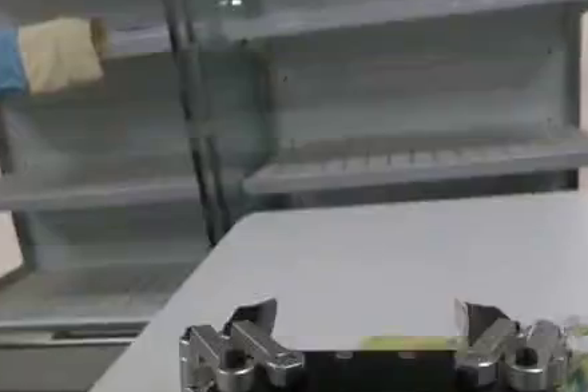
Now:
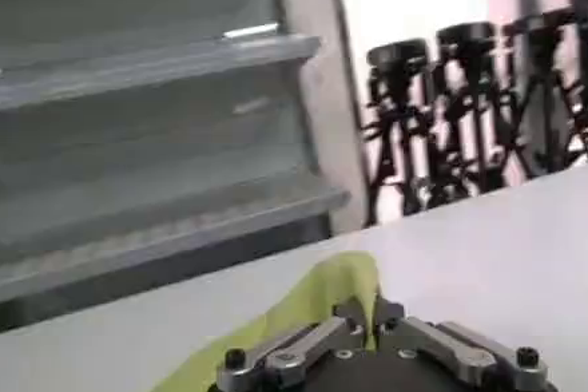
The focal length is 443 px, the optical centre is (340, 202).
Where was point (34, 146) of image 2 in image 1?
[322, 66]
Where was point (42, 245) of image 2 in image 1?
[320, 151]
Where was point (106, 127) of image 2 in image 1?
[382, 55]
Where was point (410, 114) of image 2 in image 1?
out of view
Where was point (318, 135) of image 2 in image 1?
[585, 87]
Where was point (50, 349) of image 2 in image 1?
[419, 223]
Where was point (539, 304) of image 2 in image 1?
out of view
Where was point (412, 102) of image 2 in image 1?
out of view
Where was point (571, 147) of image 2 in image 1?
out of view
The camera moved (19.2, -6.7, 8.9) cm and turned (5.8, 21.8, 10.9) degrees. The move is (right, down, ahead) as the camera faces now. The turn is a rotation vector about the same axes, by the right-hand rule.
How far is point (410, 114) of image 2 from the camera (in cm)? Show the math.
In image 1: out of view, so can't triangulate
Depth by eye ~ 123.4 cm
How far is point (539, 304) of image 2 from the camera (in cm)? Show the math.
In image 1: out of view, so can't triangulate
Depth by eye ~ 36.1 cm
